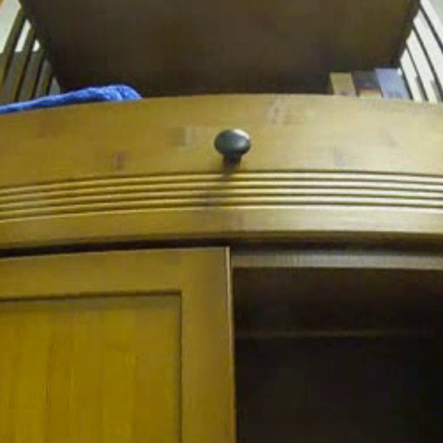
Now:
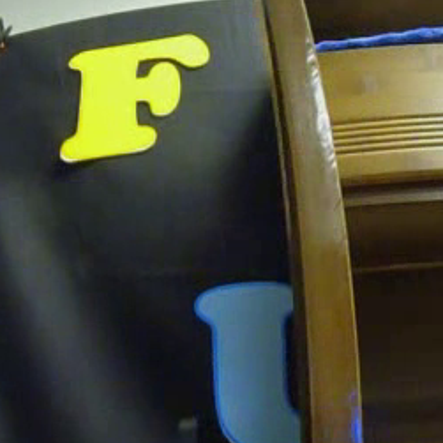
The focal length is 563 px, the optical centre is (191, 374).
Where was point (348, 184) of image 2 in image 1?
out of view
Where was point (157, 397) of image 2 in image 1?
out of view
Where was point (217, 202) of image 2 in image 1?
out of view
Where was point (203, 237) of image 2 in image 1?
out of view
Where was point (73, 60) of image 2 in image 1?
out of view
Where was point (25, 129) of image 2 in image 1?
out of view
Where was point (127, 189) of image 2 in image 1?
out of view
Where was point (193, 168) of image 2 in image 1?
out of view
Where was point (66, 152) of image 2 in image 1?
out of view
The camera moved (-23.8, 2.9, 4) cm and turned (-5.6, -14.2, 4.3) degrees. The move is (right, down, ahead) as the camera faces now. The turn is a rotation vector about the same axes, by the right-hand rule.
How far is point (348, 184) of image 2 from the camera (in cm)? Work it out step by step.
Same point in image 1: out of view, so can't triangulate
Depth ~ 39.4 cm
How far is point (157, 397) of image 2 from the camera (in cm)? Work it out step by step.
Same point in image 1: out of view, so can't triangulate
Depth ~ 89.2 cm
